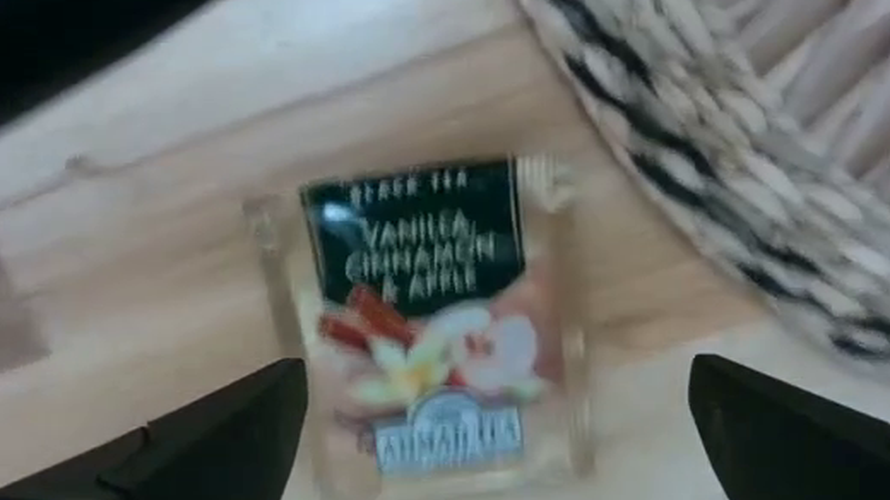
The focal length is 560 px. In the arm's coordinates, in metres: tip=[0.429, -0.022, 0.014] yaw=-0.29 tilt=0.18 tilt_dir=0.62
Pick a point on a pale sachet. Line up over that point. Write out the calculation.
Pale sachet: at (435, 324)
Where the gripper would land: (487, 354)
Gap right in the picture: about -0.012 m
Gap up in the picture: about 0.008 m
Picture right, in the arm's axes = (cos(yaw), sin(yaw)) = (cos(-0.29), sin(-0.29)) = (0.958, -0.286)
Picture up, in the arm's axes = (-sin(yaw), cos(yaw)) = (0.286, 0.958)
Move = gap right * picture right + gap up * picture up = -0.012 * (0.958, -0.286) + 0.008 * (0.286, 0.958) = (-0.009, 0.011) m
New position = tip + move = (0.429, -0.022) + (-0.009, 0.011) = (0.420, -0.011) m
Length of the move = sqrt((-0.009)^2 + 0.011^2) = 0.014 m
Already lined up (within 0.02 m)? 0.014 < 0.02, so yes
